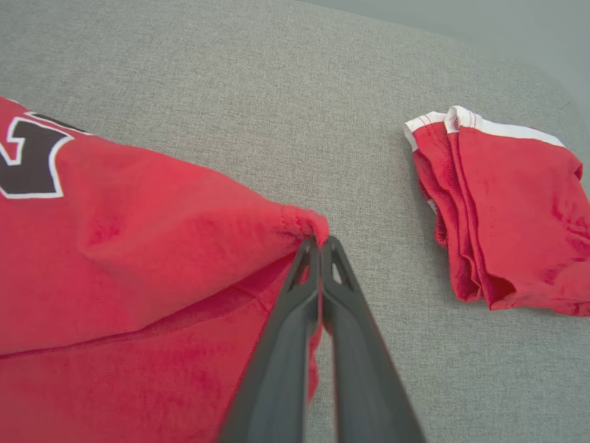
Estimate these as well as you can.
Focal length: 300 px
Distance of point 580,220 from the lens? (Unit: metres) A rough figure will do. Leave out the unit.

0.24

How far back from the lens is point 295,91? (Unit: metres) A rough figure will do. Leave out the unit.

0.27

What is the true 3D distance from point 32,419 to point 565,384? (Unit: metres) A rough figure will do. Leave out the unit.

0.36

How far back from the lens is point 32,419? (Unit: metres) A rough figure will do. Leave out the unit.

0.16

From this vantage point, how far off is point 344,156? (Unit: metres) A rough figure will do. Leave out the unit.

0.25

I want to know how far point 565,384 is from the camera. (Unit: metres) A rough figure will do. Leave out the unit.

0.22

Estimate the distance that separates point 318,108 and point 295,91. (Unit: metres) A rough figure will do. Leave out the unit.

0.03

